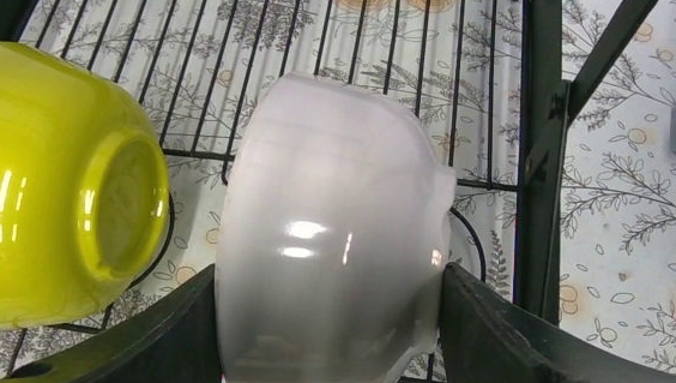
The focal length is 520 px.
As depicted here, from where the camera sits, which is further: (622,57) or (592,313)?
(622,57)

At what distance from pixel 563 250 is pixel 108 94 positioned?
210 mm

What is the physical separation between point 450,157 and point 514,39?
0.090 m

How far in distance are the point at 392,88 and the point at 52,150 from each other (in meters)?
0.179

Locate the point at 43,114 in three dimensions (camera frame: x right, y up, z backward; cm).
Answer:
(-9.5, 2.5, -16.7)

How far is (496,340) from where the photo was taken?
0.298ft

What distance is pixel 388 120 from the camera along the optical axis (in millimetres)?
137

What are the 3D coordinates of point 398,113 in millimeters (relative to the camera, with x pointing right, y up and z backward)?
(16, 21, -142)

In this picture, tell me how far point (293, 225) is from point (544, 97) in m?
0.146

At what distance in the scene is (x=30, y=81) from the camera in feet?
0.568

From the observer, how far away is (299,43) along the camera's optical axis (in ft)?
1.005

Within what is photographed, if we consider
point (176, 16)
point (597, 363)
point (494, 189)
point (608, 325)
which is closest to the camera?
point (597, 363)

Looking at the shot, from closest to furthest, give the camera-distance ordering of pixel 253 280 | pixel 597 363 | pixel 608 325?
pixel 597 363, pixel 253 280, pixel 608 325

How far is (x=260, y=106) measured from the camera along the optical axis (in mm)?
135

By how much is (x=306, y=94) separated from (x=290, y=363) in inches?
2.70

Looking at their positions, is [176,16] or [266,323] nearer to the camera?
[266,323]

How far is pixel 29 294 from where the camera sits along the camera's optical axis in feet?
0.557

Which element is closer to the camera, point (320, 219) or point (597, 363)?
point (597, 363)

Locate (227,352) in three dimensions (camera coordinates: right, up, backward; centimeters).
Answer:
(-2.7, -3.9, -12.5)

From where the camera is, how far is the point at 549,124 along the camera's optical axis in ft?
0.582

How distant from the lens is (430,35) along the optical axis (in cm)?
30.2

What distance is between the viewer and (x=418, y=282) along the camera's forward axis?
0.131 meters

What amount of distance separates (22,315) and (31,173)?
54 mm
